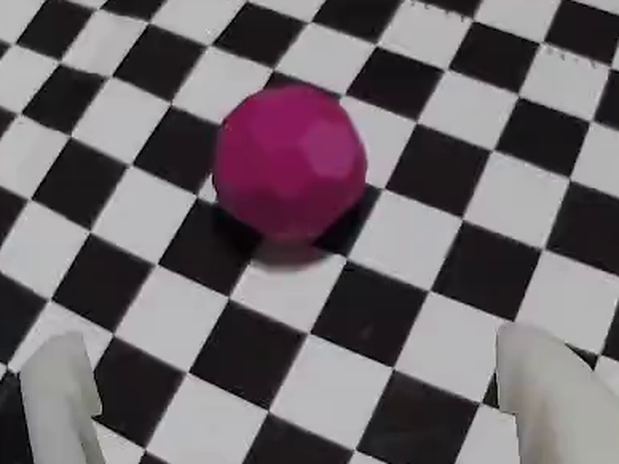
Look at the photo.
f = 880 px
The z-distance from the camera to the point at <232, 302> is 0.194 meters.
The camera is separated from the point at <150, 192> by 0.210 meters.
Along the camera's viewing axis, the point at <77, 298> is 0.197 meters out.
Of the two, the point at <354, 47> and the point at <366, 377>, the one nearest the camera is the point at <366, 377>.
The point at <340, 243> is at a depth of 0.199 meters.
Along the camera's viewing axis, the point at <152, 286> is 0.197 meters out.
